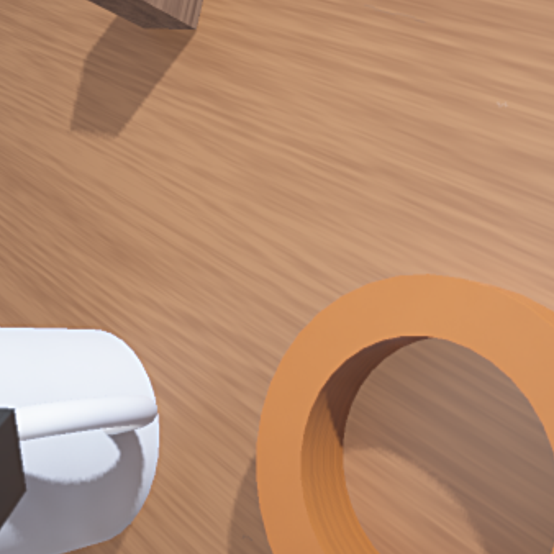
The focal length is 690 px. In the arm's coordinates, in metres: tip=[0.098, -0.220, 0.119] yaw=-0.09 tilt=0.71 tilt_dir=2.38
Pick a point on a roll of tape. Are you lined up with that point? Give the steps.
Roll of tape: pixel (322, 500)
Spot straight below the gripper: (503, 405)
Error right in the image: about -0.054 m
Error up in the image: about -0.029 m
Image right, in the arm's axes = (cos(yaw), sin(yaw)) = (cos(-0.09), sin(-0.09)) = (0.996, -0.090)
Image up, in the arm's axes = (-sin(yaw), cos(yaw)) = (0.090, 0.996)
Move = error right * image right + error up * image up = -0.054 * (0.996, -0.090) + (-0.029) * (0.090, 0.996) = (-0.056, -0.024) m
New position = tip + move = (0.098, -0.220) + (-0.056, -0.024) = (0.042, -0.244) m
Distance to move = sqrt((-0.056)^2 + (-0.024)^2) = 0.061 m
Lined up (within 0.02 m)? 0.061 >= 0.02, so no
